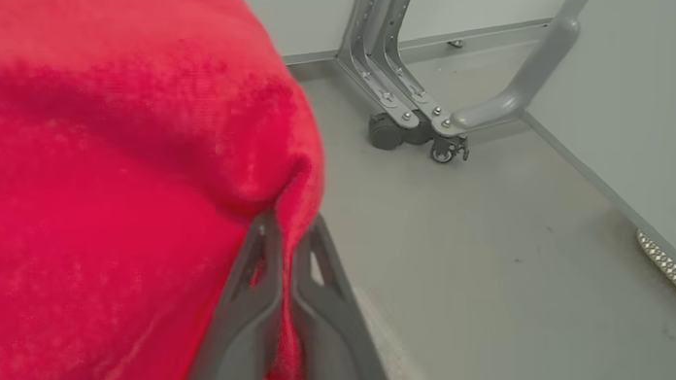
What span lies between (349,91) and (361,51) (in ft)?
0.427

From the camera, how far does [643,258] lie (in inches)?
27.97

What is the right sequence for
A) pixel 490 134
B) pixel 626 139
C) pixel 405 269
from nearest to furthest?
1. pixel 405 269
2. pixel 626 139
3. pixel 490 134

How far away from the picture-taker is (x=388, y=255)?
1.915 ft

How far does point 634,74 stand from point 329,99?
395 millimetres

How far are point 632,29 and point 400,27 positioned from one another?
1.228 ft

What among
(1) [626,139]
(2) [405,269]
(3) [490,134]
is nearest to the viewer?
(2) [405,269]

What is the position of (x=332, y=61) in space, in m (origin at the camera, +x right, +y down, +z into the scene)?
(-0.014, -0.226, 0.840)

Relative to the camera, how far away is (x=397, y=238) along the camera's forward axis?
60.3cm

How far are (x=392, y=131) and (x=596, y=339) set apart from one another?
360 millimetres

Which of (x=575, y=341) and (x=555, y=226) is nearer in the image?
(x=575, y=341)

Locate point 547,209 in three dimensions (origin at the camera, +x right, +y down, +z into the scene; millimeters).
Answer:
(289, 26, 716)

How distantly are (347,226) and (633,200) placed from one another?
0.381m

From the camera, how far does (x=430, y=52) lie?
95.0 centimetres

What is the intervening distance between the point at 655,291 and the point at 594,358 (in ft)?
0.552

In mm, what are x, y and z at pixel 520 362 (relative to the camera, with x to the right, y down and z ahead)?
(190, 184, 542)

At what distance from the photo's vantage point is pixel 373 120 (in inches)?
28.15

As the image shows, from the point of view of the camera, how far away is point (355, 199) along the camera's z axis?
622mm

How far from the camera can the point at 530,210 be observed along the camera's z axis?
70.3 cm

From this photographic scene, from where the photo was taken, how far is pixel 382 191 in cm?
64.4

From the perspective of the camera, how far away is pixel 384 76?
2.670ft

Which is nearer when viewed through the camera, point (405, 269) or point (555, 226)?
point (405, 269)
